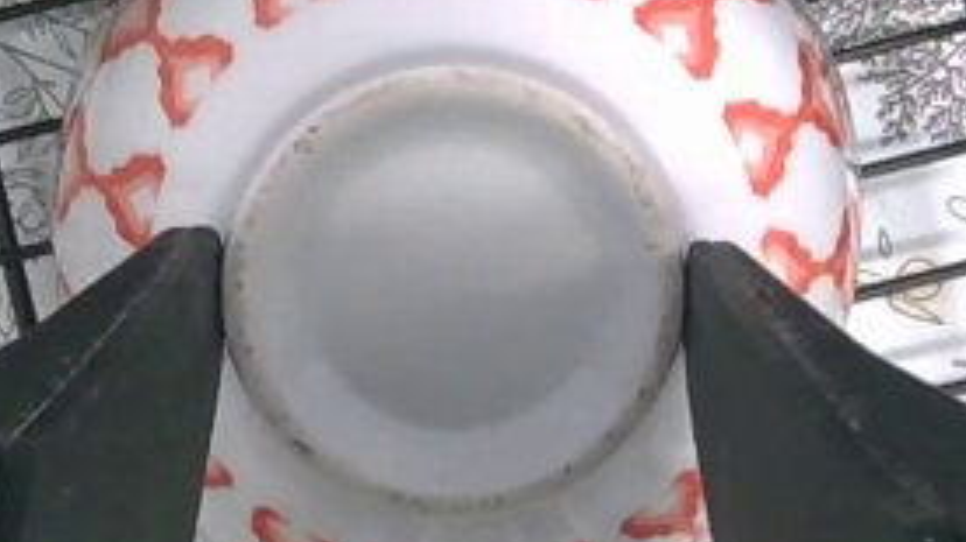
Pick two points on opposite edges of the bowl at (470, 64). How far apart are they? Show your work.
True size ≈ 7.9 cm
Edges: (224, 358), (805, 13)
Apparent size = sqrt((805 - 224)^2 + (358 - 13)^2) = 676 px
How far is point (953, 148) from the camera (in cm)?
22.4
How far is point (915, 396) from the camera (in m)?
0.098
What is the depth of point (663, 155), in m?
0.147
